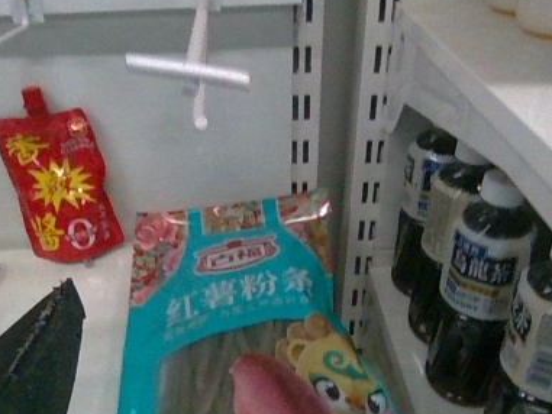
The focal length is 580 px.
How far does the hand need to go straight ahead to be even with the teal noodle packet? (Unit: centimetres) Round it. Return JSON.
Answer: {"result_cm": 19}
Horizontally speaking, is the teal noodle packet right of the tool tip? Return JSON.
Answer: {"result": false}
Which way, up or down in the wrist camera picture, should the jaws move so they point straight at the teal noodle packet? Return JSON.
Answer: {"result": "down"}
